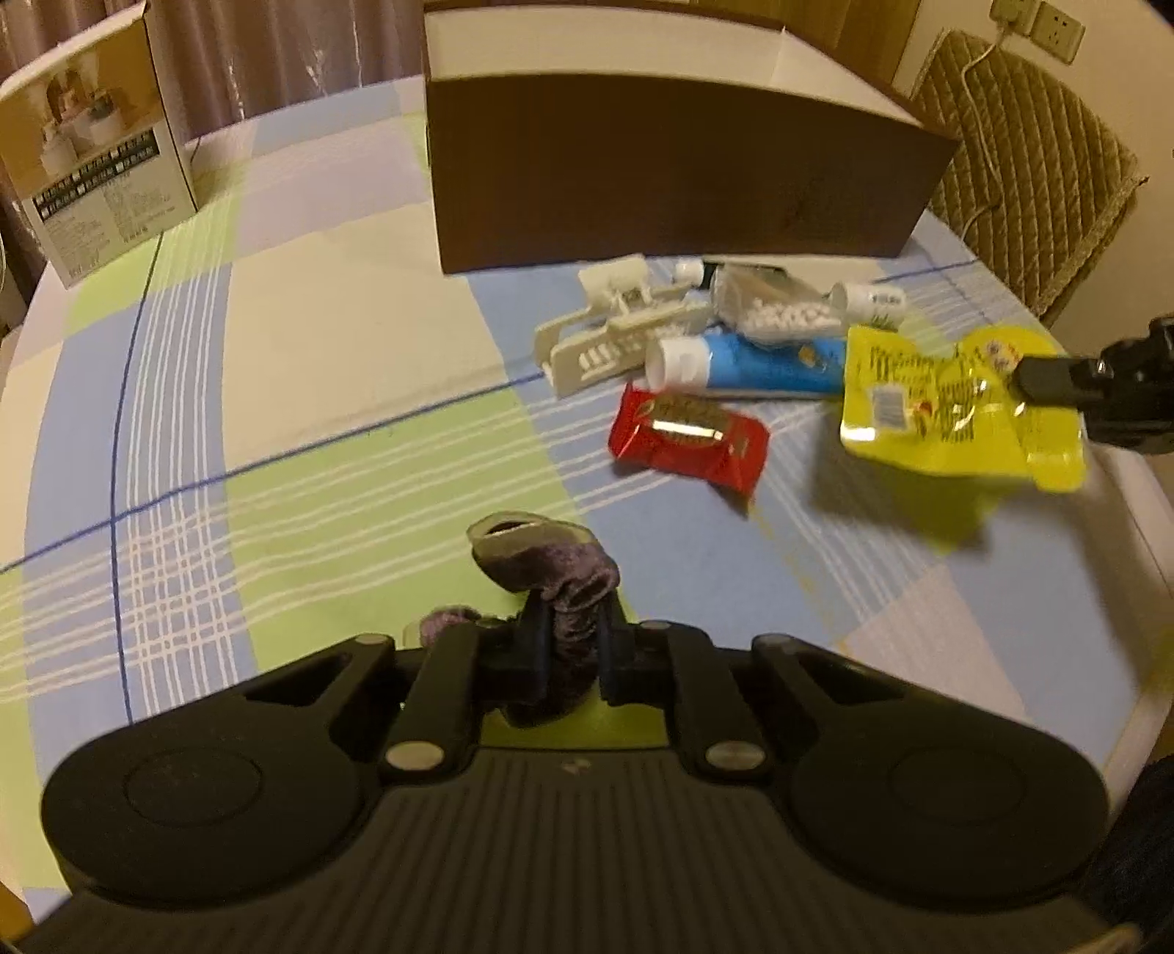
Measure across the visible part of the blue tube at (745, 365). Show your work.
Real size ≈ 2.7 cm
Edges: (744, 396), (746, 341)
Size in pixels = √((746 − 744)² + (396 − 341)²) = 55 px
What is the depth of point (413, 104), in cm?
42.3
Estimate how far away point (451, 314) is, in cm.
27.6
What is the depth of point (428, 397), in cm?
24.9
